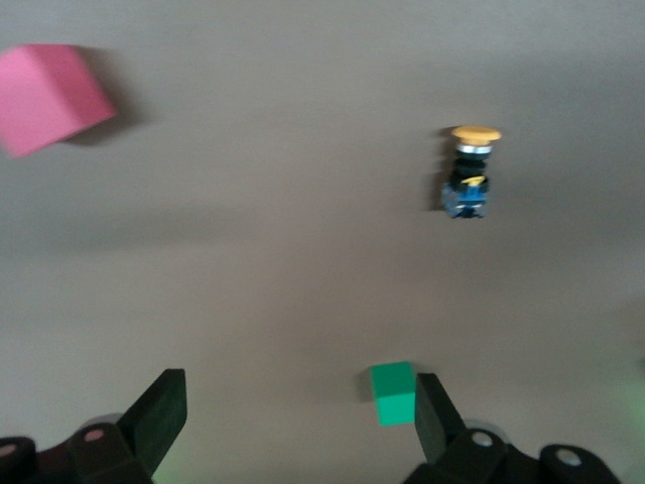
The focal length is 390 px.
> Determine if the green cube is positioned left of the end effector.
no
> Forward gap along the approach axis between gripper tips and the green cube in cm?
Looks like 29.1 cm.
